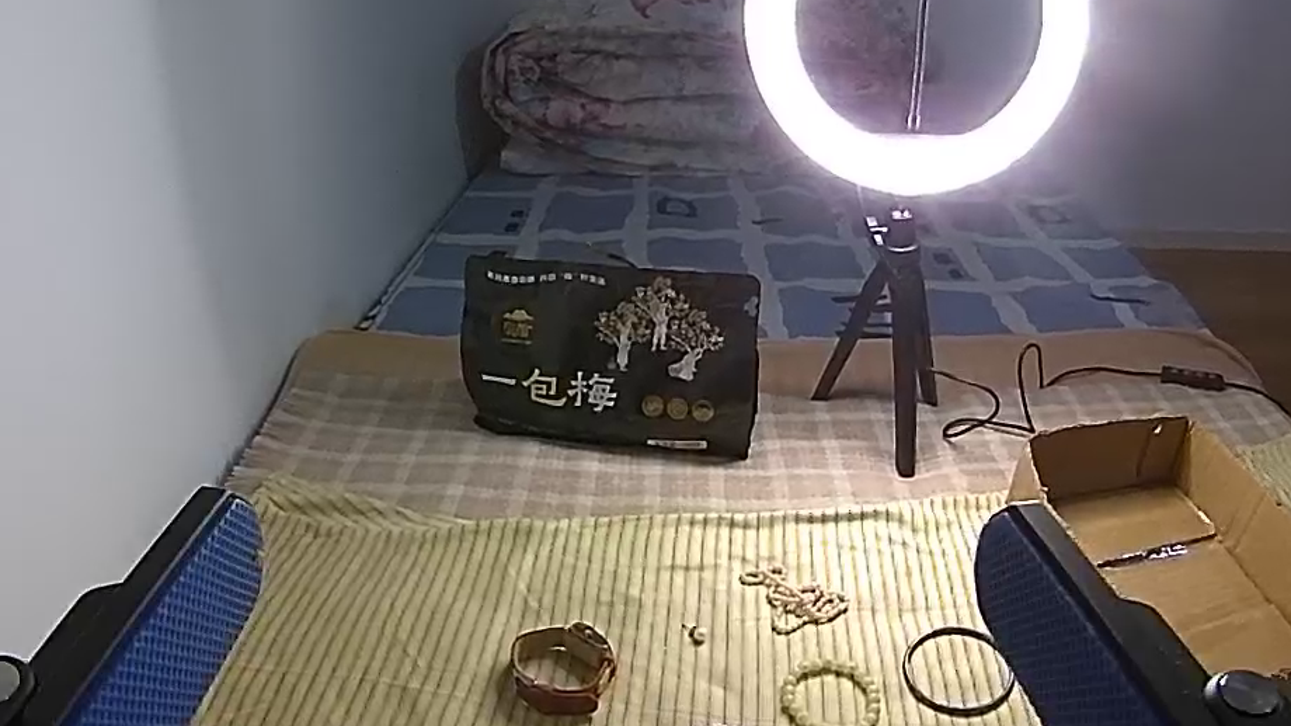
[request] If you measured the black printed bag at (609, 354) with a tape, what would you get along its longest side?
[reply] 234 mm.
[request] Which is the more distant of the tripod at (898, 273) and the brown watch at (587, 646)?
[reply] The tripod.
[request] What's the minimum gripper opening that fits around the black printed bag at (609, 354)?
[reply] 142 mm.
